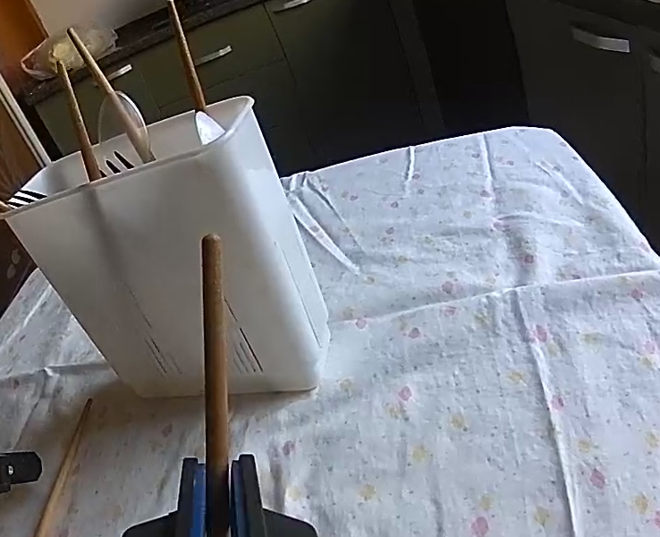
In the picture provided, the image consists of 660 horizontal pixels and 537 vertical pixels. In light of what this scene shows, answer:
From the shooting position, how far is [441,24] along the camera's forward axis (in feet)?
4.46

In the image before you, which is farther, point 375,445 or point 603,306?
point 603,306

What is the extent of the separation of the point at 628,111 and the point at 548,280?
1.754ft

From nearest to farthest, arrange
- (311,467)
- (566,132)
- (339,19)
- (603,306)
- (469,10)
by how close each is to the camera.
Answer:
1. (311,467)
2. (603,306)
3. (566,132)
4. (469,10)
5. (339,19)

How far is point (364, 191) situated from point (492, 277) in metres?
0.17

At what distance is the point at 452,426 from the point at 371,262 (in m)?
0.16

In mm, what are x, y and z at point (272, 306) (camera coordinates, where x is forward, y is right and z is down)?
(276, -29, 19)

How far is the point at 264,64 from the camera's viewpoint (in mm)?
1809

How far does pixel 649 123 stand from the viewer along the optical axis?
0.66 m

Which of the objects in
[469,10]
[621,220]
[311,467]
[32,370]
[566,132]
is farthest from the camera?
[469,10]

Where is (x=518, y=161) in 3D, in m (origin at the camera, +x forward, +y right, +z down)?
(0.465, 0.169, -0.097)

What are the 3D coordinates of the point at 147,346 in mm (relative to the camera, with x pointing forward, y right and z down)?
(309, -107, 45)

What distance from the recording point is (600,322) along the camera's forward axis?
0.971ft

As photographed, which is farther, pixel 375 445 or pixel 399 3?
pixel 399 3

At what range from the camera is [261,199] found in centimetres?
25.5

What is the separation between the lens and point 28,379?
0.40 meters

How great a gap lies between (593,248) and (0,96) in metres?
1.82

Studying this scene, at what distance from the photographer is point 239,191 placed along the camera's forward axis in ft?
0.79

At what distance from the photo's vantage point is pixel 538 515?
216 mm

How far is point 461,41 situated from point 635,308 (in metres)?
1.15

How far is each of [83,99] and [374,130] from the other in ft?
3.44

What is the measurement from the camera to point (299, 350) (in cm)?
29.5

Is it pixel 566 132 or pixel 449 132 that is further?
pixel 449 132
